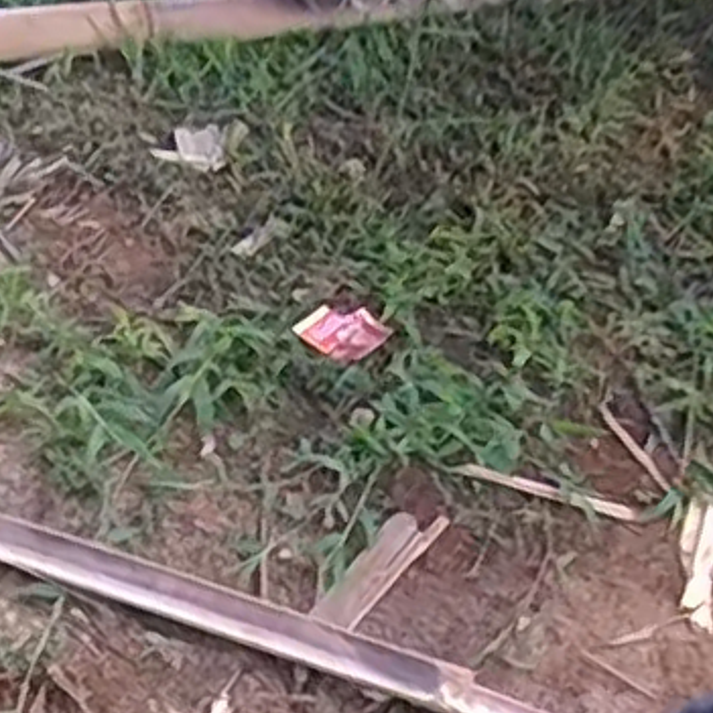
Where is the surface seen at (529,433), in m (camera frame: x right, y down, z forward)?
(0.165, 0.075, 1.115)

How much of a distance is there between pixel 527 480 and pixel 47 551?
44.4 cm

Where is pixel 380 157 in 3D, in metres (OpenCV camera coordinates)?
(0.028, -0.242, 1.433)

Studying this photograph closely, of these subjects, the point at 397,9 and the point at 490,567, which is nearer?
the point at 490,567

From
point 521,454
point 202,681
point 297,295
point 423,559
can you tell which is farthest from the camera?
point 297,295

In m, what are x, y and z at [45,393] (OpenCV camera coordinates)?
(-0.283, 0.033, 1.028)

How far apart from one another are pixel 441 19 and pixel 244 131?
0.46 meters

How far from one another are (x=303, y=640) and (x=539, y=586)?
0.23m

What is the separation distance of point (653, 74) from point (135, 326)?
1.02 m

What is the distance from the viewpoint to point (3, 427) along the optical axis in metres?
0.99

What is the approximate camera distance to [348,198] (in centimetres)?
134.5

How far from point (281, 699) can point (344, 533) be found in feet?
0.56

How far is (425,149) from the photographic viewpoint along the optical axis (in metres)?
1.48

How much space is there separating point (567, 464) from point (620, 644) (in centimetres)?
19.7

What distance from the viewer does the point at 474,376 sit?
115.0cm

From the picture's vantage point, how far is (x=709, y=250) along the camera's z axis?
4.669ft

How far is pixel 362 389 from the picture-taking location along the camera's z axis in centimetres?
111.1

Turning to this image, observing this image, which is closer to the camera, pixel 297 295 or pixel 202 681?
pixel 202 681

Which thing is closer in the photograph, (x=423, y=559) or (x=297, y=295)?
(x=423, y=559)

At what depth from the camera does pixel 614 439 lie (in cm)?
115.9

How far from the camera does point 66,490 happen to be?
0.95 metres

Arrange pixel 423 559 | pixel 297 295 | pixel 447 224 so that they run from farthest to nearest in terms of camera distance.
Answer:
pixel 447 224
pixel 297 295
pixel 423 559

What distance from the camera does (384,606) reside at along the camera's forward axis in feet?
3.08
